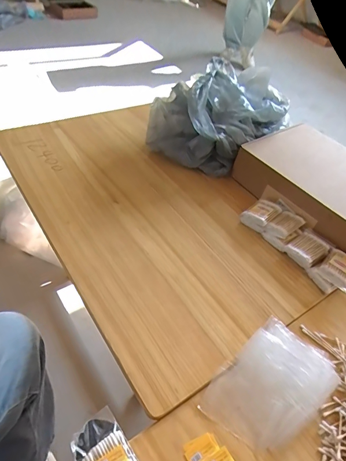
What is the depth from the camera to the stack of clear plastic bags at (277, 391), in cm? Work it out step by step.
Edge pixels: (305, 342), (235, 436)
Real size parallel to the image plane ≈ 17.2 cm
Apparent size = √((305 - 235)² + (436 - 342)²) = 117 px
Focal length ≈ 330 px
Depth = focal length · real size / apparent size = 330 · 17.2 / 117 = 48.5 cm
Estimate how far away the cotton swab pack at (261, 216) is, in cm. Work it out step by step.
Edge pixels: (272, 202), (248, 227)
Real size parallel to the image plane ≈ 7.6 cm
Apparent size = √((272 - 248)² + (227 - 202)²) = 35 px
Depth = focal length · real size / apparent size = 330 · 7.6 / 35 = 71.7 cm
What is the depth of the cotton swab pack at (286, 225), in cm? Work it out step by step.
Edge pixels: (262, 233), (304, 221)
Real size parallel to the image plane ≈ 9.3 cm
Apparent size = √((304 - 262)² + (233 - 221)²) = 44 px
Depth = focal length · real size / apparent size = 330 · 9.3 / 44 = 69.8 cm
